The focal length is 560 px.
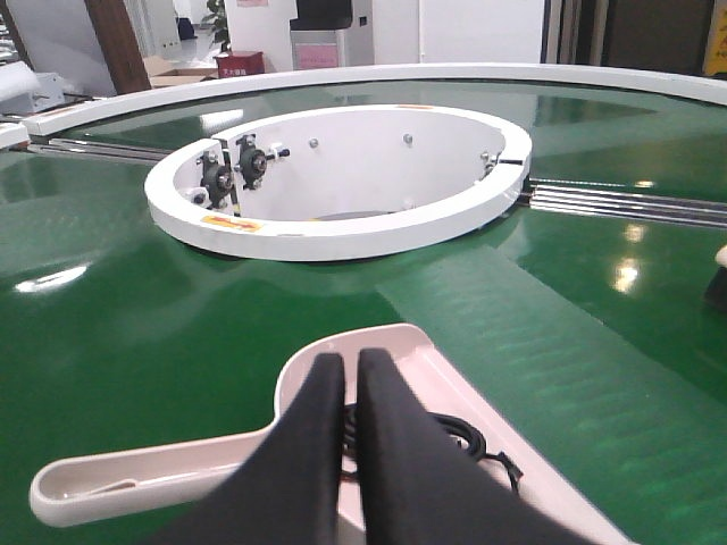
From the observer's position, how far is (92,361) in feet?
1.64

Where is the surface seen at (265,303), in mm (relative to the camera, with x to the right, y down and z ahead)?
(-84, 57, 567)

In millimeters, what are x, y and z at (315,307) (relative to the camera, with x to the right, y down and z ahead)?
(-32, 60, 557)

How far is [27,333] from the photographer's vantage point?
548mm

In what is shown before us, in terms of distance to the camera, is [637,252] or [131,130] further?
[131,130]

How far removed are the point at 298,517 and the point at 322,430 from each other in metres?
0.02

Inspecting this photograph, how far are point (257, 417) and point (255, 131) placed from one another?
2.457 feet

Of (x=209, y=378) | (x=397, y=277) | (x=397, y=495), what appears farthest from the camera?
(x=397, y=277)

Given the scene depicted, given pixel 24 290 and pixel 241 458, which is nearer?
pixel 241 458

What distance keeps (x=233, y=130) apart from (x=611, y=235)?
0.70 metres

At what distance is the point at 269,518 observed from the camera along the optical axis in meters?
0.07

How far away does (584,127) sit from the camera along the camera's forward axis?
41.36 inches

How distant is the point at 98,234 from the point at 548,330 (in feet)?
1.89

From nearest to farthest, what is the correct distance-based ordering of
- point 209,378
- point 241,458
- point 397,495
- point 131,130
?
1. point 397,495
2. point 241,458
3. point 209,378
4. point 131,130

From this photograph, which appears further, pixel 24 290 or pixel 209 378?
pixel 24 290

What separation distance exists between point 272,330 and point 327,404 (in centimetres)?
43.8

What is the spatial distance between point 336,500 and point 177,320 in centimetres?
50.1

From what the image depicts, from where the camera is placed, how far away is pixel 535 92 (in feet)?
4.40

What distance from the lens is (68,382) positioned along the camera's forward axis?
0.48m

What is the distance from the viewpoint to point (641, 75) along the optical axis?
1.29 meters

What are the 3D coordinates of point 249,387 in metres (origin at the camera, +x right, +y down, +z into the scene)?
(-0.080, 0.114, 0.457)

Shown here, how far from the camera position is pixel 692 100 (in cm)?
116.9

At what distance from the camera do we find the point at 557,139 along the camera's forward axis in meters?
1.00
